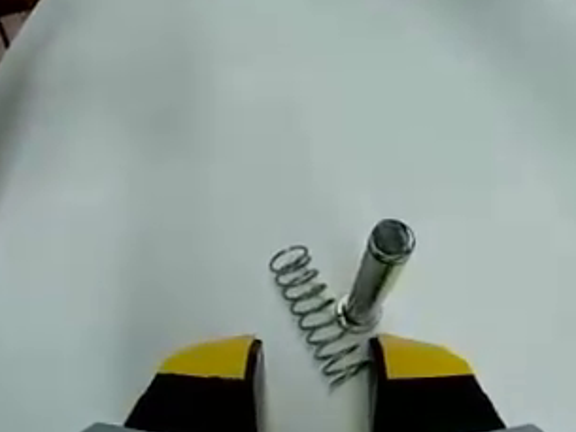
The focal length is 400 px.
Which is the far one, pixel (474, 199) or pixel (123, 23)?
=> pixel (123, 23)
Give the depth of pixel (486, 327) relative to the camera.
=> about 5.5 in
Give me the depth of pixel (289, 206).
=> about 6.7 in
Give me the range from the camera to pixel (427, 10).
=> about 10.6 in
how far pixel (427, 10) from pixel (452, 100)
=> about 4.4 in
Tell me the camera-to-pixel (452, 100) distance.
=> about 8.3 in
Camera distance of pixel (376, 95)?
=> about 8.3 in
